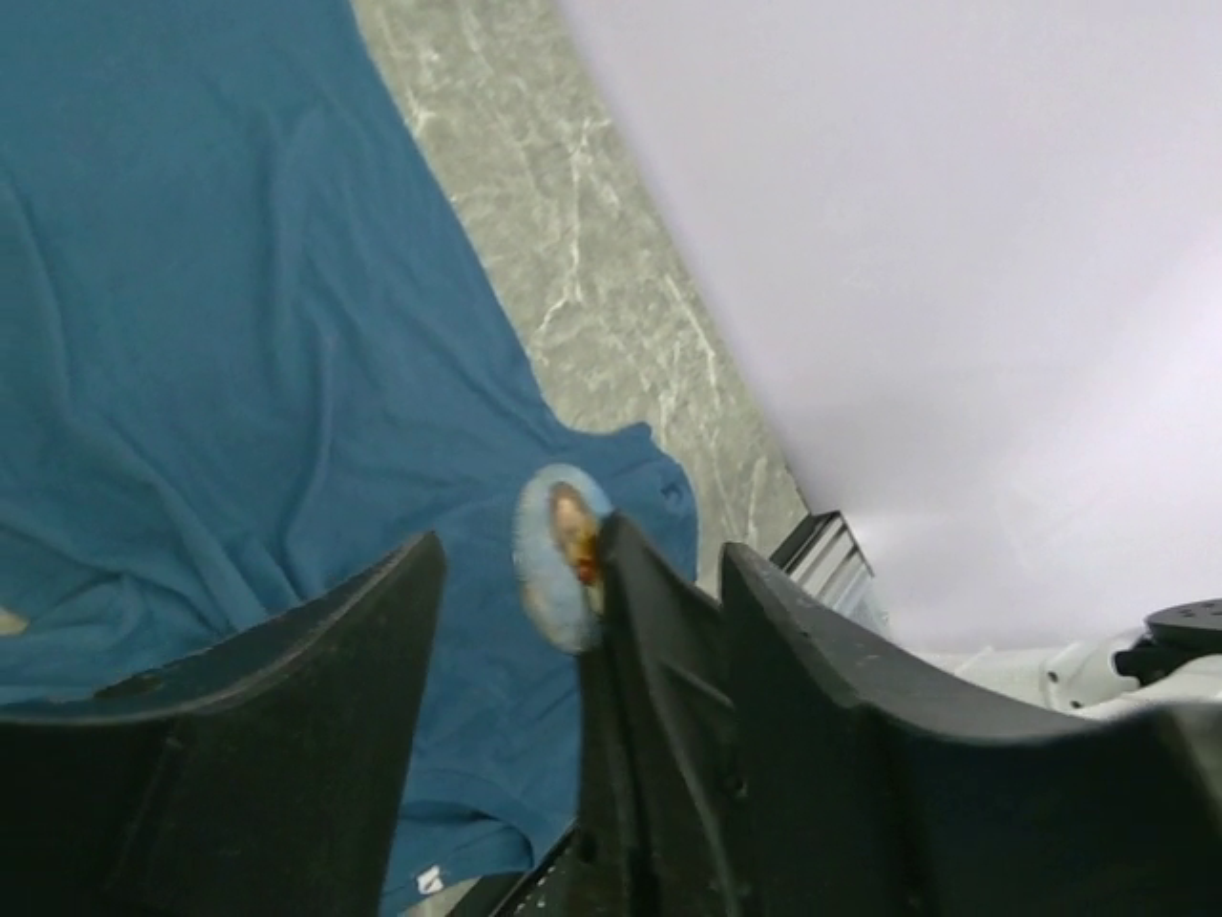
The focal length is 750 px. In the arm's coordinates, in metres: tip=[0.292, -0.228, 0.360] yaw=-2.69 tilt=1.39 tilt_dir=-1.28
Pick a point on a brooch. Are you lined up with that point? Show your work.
Brooch: at (560, 560)
Spot straight below the gripper: (163, 704)
Error right in the picture ≈ 0.011 m
Error up in the picture ≈ 0.006 m
Picture right, in the arm's axes = (cos(yaw), sin(yaw)) = (cos(-2.69), sin(-2.69)) = (-0.900, -0.436)
Picture up, in the arm's axes = (-sin(yaw), cos(yaw)) = (0.436, -0.900)
Move = error right * picture right + error up * picture up = 0.011 * (-0.900, -0.436) + 0.006 * (0.436, -0.900) = (-0.007, -0.010) m
Target = tip + move = (0.292, -0.228) + (-0.007, -0.010) = (0.285, -0.238) m
Length of the move = sqrt((-0.007)^2 + (-0.010)^2) = 0.012 m
Lined up (within 0.02 m)? 0.012 < 0.02, so yes
